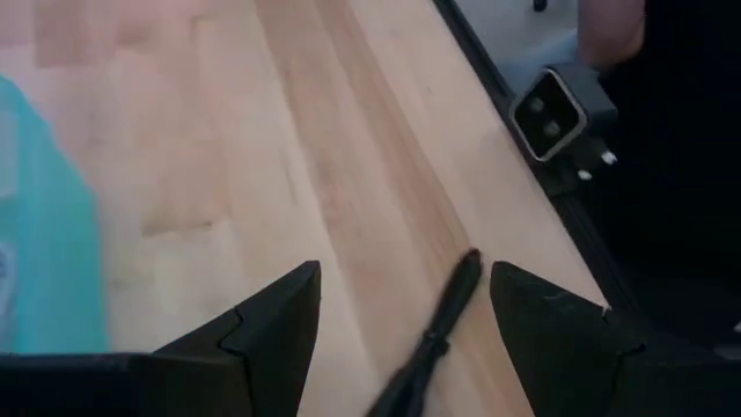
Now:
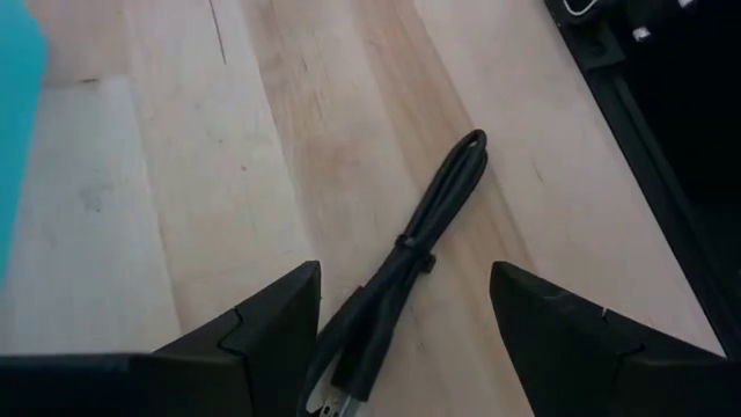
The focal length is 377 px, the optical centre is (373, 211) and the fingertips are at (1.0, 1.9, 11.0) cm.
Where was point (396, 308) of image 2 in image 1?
[424, 382]
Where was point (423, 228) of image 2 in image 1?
[440, 323]
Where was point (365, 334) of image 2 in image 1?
[406, 404]
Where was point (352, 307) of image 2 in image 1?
[397, 384]
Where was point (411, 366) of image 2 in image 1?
out of view
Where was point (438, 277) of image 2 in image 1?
[452, 359]
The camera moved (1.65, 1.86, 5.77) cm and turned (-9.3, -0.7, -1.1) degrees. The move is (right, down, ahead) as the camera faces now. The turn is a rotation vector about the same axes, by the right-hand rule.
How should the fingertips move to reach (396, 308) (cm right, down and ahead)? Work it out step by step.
Same point in image 1: (424, 382)
Lens distortion: small
Corrected for the turn = (424, 382) rotated by (9.3, 0.7, 1.1) degrees = (423, 314)
Parallax in x = 423 − 396 = 27 px
Pixels from centre = 423 − 373 = 50 px
Depth = (focal length × move right − pixels from centre × move ahead) / parallax = (377 × 1.65 − 50 × 5.77) / 27 = (622.05 − 288.5) / 27 = 333.55 / 27 = 12.4 cm
Right of the camera = (x − centre x) × depth / focal length = (396 − 373) × 12.4 / 377 = 0.8 cm
Down from the camera = (y − centre y) × depth / focal length = (308 − 211) × 12.4 / 377 = 3.2 cm
Offset = (right, down, depth) − fingertips = (0.8, 3.2, 12.4) − (1.0, 1.9, 11.0) = (-0.2, 1.3, 1.4) cm
Between the fingers? maybe
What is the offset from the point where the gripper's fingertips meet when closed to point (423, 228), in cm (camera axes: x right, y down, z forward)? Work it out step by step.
Same point in image 1: (440, 323)
Lens distortion: small
Corrected for the turn = (440, 323) rotated by (9.3, 0.7, 1.1) degrees = (441, 260)
Parallax in y = 260 − 228 = 32 px
Pixels from centre = 260 − 211 = 49 px
Depth = (focal length × move down − pixels from centre × move ahead) / parallax = (377 × 1.86 − 49 × 5.77) / 32 = (701.22 − 282.73) / 32 = 418.49 / 32 = 13.1 cm
Right of the camera = (x − centre x) × depth / focal length = (423 − 373) × 13.1 / 377 = 1.7 cm
Down from the camera = (y − centre y) × depth / focal length = (228 − 211) × 13.1 / 377 = 0.6 cm
Offset = (right, down, depth) − fingertips = (1.7, 0.6, 13.1) − (1.0, 1.9, 11.0) = (0.7, -1.3, 2.1) cm
Between the fingers? no
